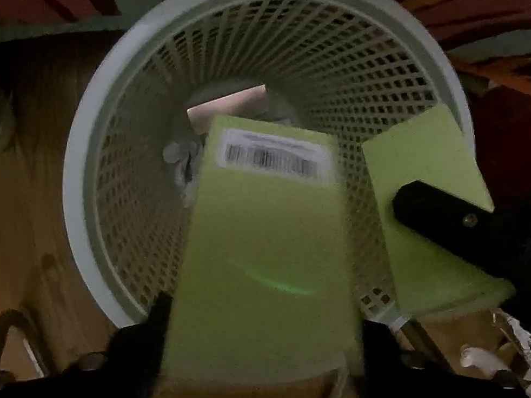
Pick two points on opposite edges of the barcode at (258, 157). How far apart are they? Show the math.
Actual span: about 2.7 cm
Opposite edges: (224, 151), (318, 168)
Span in pixels = sqrt((318 - 224)^2 + (168 - 151)^2) = 96 px
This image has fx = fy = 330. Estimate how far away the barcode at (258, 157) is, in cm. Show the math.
Distance = focal length * actual span / span in pixels = 330 * 2.7 / 96 = 9.3 cm
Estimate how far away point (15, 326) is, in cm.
34.8
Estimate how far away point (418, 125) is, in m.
0.131
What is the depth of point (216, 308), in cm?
7.1
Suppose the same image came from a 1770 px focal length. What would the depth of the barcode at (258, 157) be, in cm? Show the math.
Distance = focal length * actual span / span in pixels = 1770 * 2.7 / 96 = 49.8 cm
